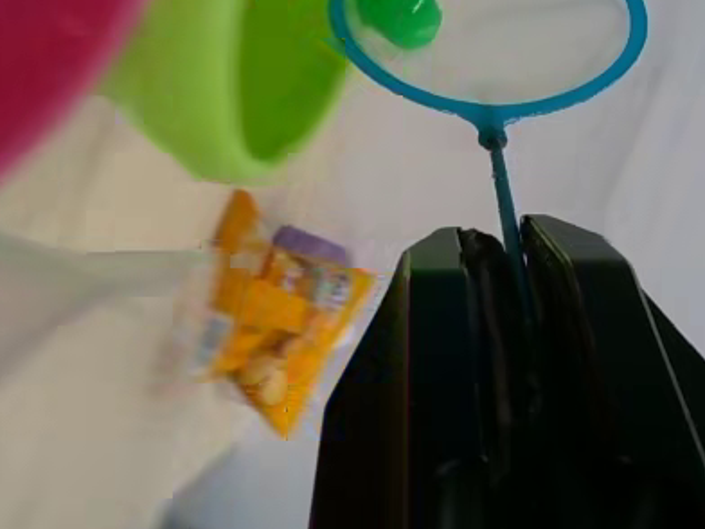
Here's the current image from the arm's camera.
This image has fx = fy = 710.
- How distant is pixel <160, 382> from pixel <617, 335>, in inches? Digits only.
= 16.9
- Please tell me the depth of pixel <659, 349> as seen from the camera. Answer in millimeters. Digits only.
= 63
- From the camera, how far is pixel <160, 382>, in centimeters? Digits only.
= 46.2
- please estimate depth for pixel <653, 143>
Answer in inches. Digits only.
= 25.9
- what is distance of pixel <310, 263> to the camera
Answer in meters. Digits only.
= 0.554
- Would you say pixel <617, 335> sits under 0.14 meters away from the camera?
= yes
